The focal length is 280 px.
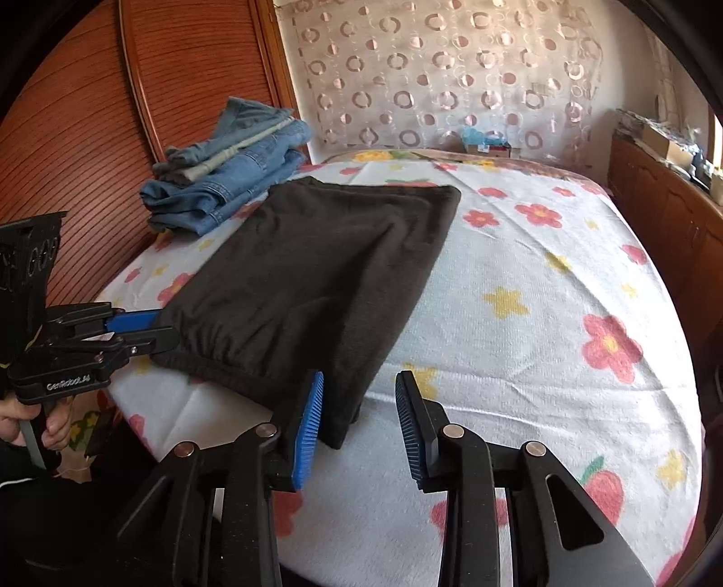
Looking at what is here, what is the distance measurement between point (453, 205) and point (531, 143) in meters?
1.882

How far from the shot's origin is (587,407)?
10.3 cm

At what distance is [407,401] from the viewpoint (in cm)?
9.5

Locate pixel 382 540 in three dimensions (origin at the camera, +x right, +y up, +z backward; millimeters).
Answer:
(11, -100, -97)

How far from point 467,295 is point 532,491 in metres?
0.135

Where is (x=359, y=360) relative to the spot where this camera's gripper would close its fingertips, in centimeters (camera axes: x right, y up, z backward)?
(0.0, 1.1, -2.2)

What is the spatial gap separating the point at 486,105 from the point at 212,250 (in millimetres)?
1984

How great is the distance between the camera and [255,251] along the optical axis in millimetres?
254

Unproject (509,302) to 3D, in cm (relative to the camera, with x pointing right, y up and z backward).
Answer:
(9.5, 0.6, -16.1)

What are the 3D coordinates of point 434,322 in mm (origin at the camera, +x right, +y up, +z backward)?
(45, -6, -163)

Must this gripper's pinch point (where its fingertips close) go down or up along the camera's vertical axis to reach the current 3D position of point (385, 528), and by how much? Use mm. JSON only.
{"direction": "down", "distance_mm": 60}

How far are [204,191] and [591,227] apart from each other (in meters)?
0.445

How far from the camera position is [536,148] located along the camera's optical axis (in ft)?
4.627

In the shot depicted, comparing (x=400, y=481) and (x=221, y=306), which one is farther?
(x=221, y=306)

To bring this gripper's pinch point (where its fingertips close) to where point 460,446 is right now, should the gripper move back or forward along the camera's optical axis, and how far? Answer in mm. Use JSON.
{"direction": "back", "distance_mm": 60}

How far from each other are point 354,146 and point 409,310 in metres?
2.219

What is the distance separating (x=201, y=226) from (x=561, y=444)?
1.333ft

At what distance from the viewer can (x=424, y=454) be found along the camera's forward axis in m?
0.072

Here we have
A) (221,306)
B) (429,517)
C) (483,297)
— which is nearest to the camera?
(429,517)

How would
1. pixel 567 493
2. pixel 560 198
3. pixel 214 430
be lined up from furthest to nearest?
pixel 560 198
pixel 214 430
pixel 567 493

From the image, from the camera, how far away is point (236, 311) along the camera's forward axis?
0.653ft

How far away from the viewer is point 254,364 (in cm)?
16.2

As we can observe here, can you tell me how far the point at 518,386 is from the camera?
4.84 inches

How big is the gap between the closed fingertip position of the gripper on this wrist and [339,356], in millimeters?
29

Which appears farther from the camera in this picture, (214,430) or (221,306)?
(221,306)

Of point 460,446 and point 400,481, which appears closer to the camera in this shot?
point 460,446

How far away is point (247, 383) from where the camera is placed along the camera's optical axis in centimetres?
15.1
